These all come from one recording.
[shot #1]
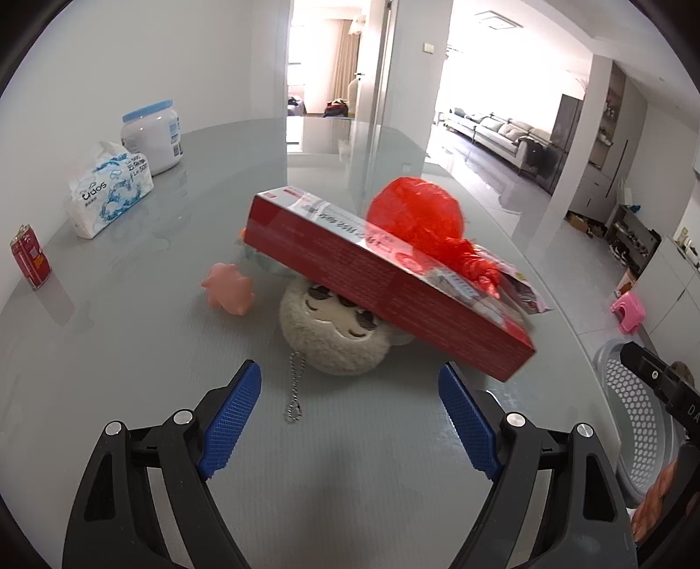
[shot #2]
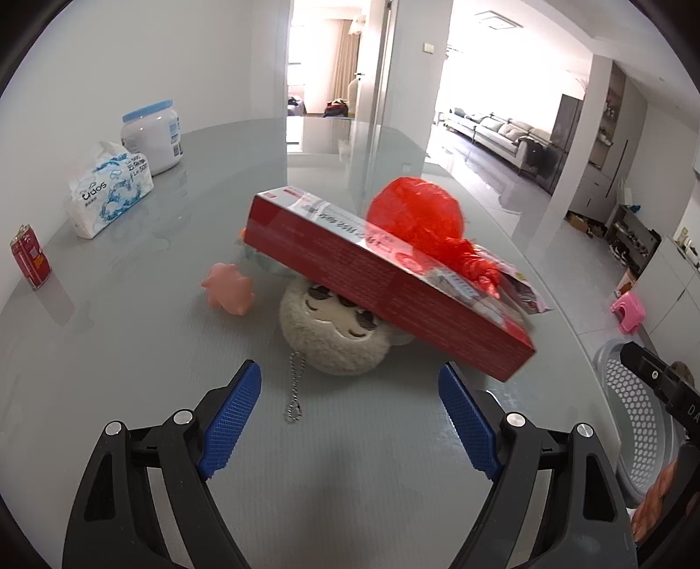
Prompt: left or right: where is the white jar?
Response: left

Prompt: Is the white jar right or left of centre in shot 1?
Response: left

